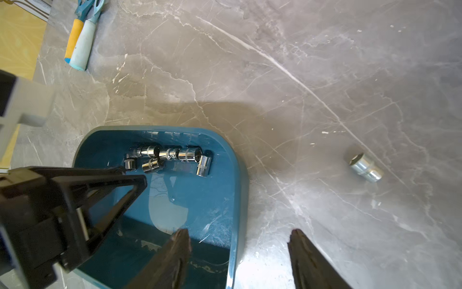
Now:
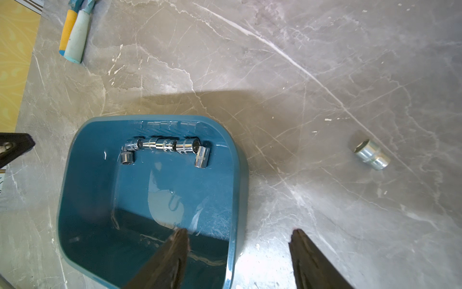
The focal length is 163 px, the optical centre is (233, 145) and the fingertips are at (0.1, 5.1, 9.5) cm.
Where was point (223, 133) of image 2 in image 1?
[224, 145]
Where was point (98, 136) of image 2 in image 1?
[102, 144]
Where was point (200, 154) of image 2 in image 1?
[202, 163]
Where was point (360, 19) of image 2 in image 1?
[355, 38]
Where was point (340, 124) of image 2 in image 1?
[336, 137]
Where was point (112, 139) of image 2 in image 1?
[116, 146]
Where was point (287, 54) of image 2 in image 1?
[287, 69]
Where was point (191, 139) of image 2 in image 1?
[193, 148]
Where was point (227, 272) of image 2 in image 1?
[228, 279]
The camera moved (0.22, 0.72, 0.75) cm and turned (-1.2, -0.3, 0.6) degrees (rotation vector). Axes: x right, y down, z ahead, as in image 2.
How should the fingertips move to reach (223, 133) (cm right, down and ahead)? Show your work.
Match in image 1: (224, 145)
Lens distortion: small, but non-square pixels can throw off triangulation
Estimated depth: about 13.9 cm
Right of the camera = (x - centre x) * depth / focal length = (223 - 233) * 13.9 / 163 = -0.9 cm
Down from the camera = (y - centre y) * depth / focal length = (133 - 145) * 13.9 / 163 = -1.0 cm
From the fingertips = (right, down, depth) - fingertips = (-0.9, -1.0, 13.9) - (0.1, 5.1, 9.5) = (-1.0, -6.1, 4.4) cm
If I closed now, would that point be between the fingertips? no
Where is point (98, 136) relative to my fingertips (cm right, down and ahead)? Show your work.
Match in image 1: (102, 144)
Lens distortion: small
Without the rotation = (102, 144) rotated by (1.2, 0.3, -0.6) degrees = (103, 142)
Shift in y = 142 - 136 = 6 px, too small to triangulate
Estimated depth: about 22.6 cm
Right of the camera: about -18.9 cm
Down from the camera: about -1.1 cm
From the fingertips = (right, down, depth) - fingertips = (-18.9, -1.1, 22.6) - (0.1, 5.1, 9.5) = (-19.0, -6.2, 13.1) cm
If I closed now, would that point be between the fingertips? no
